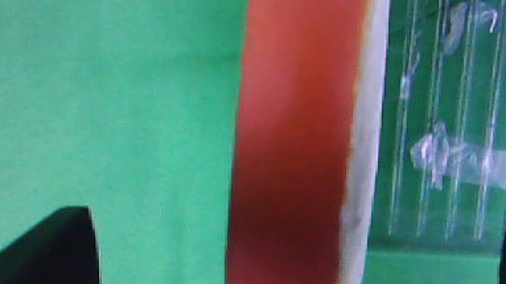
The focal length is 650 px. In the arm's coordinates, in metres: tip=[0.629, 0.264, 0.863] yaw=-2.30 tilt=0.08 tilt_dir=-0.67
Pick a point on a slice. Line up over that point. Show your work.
Slice: pixel (307, 122)
Going straight down, the gripper lands at: (297, 249)
Error right in the picture: about 0.002 m
Error up in the picture: about 0.028 m
Picture right, in the arm's axes = (cos(yaw), sin(yaw)) = (cos(-2.30), sin(-2.30)) = (-0.666, -0.746)
Picture up, in the arm's axes = (-sin(yaw), cos(yaw)) = (0.746, -0.666)
Move = error right * picture right + error up * picture up = 0.002 * (-0.666, -0.746) + 0.028 * (0.746, -0.666) = (0.020, -0.020) m
Target = tip + move = (0.629, 0.264) + (0.020, -0.020) = (0.649, 0.244) m
Length of the move = sqrt(0.020^2 + (-0.020)^2) = 0.028 m
Lined up already (within 0.02 m)? 0.028 >= 0.02, so no
